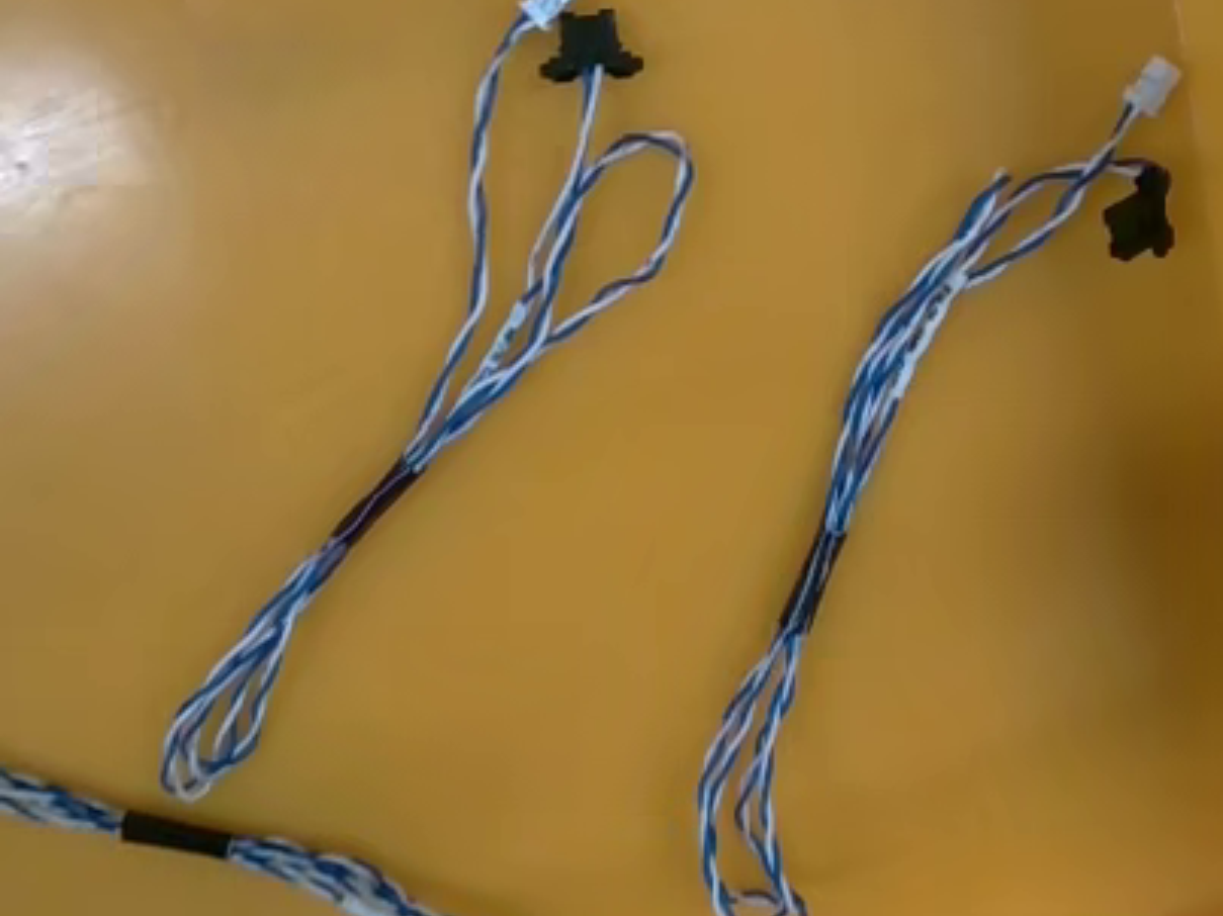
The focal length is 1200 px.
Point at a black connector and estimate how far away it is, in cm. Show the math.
Location: (1145, 222)
Edge pixels: (1137, 180), (1141, 253)
Apparent size = sqrt((1141 - 1137)^2 + (253 - 180)^2) = 73 px
Physical size ≈ 1.1 cm
Distance from the camera = focal length * physical size / apparent size = 1200 * 1.1 / 73 = 18.1 cm
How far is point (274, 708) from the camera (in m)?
0.215
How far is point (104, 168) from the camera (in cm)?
19.1
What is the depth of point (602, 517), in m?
0.208
